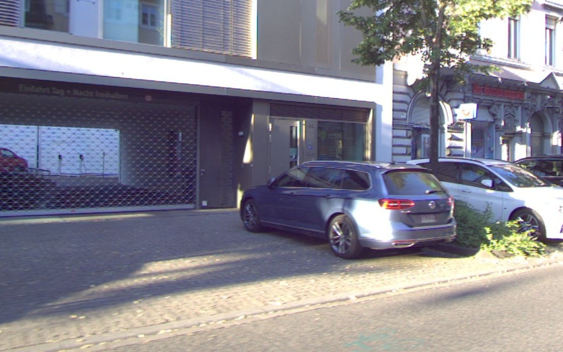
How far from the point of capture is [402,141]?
16.8m

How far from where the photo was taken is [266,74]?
13.6 m

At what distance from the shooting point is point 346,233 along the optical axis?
7.76 meters

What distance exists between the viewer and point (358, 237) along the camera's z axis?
25.0 feet

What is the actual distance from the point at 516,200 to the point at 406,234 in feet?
13.0

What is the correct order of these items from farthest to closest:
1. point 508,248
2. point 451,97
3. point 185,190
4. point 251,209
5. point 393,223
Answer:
point 451,97, point 185,190, point 251,209, point 508,248, point 393,223

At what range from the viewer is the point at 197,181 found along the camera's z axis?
44.9 feet

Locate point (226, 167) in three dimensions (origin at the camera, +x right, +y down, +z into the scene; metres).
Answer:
(-1.66, -0.23, 14.80)

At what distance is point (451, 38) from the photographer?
8.91 m

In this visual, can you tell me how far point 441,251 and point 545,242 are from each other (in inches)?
93.7

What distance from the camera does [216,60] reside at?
1269 centimetres

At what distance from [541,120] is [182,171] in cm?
1568

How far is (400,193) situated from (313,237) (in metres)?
2.48

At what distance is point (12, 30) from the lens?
395 inches

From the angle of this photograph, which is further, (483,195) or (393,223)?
(483,195)

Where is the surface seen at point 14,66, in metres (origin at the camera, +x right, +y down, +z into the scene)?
(-5.60, -2.20, 10.10)

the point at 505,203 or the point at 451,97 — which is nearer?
the point at 505,203

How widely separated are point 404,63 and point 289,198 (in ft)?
31.1

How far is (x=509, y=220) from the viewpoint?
8.91 metres

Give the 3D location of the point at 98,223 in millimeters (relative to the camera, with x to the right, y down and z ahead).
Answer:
(-3795, 942, 10161)

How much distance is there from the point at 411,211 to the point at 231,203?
7.62 m

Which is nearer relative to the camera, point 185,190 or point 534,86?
point 185,190

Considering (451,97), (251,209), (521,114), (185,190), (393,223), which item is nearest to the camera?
(393,223)
